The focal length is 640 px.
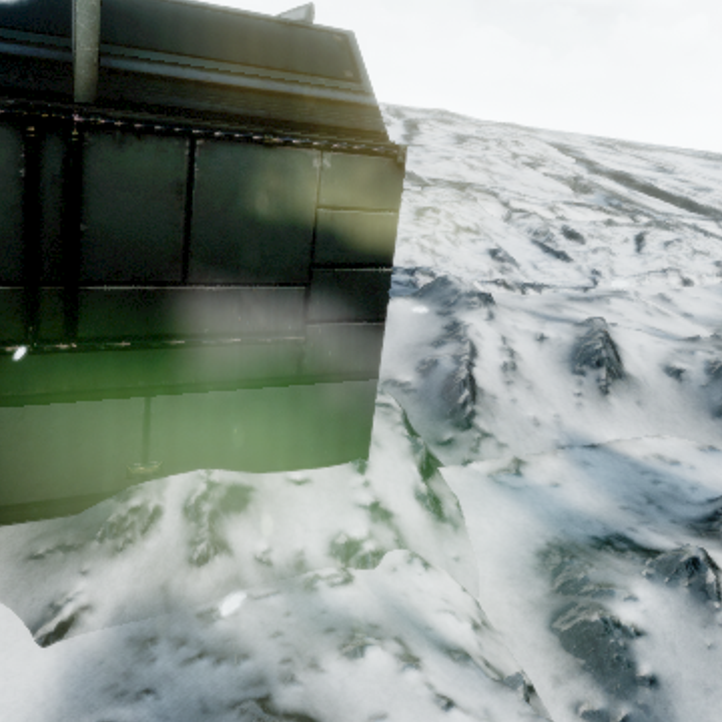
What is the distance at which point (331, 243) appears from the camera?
15.3 feet

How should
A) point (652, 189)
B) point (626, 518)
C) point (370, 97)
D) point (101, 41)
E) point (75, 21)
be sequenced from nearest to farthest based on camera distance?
point (75, 21), point (101, 41), point (370, 97), point (626, 518), point (652, 189)

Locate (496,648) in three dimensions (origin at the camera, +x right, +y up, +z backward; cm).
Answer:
(87, -181, -449)

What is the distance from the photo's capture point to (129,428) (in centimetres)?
448

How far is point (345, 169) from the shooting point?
4.49m

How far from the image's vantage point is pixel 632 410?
7820 millimetres

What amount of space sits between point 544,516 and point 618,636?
1.33 meters

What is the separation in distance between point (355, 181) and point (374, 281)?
2.62ft

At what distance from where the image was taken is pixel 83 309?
405cm

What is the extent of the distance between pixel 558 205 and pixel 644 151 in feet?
80.3

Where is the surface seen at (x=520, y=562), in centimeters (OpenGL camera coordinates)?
(121, -149, -521)

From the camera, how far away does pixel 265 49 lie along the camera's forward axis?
4.75 meters

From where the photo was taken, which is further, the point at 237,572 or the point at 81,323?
the point at 237,572

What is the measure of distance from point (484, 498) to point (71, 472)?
3.39 meters

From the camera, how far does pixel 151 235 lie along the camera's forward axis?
4.06 meters

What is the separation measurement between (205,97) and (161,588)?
328 cm

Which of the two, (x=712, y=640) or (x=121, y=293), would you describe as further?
(x=712, y=640)

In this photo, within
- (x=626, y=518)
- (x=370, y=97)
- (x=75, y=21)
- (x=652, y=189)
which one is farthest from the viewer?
(x=652, y=189)

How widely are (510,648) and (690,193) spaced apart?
81.0 feet

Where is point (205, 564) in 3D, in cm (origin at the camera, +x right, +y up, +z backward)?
(-103, -130, -446)

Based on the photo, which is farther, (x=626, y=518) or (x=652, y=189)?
(x=652, y=189)

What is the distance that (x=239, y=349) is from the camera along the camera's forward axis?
464 cm

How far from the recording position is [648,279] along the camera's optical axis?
1349 centimetres
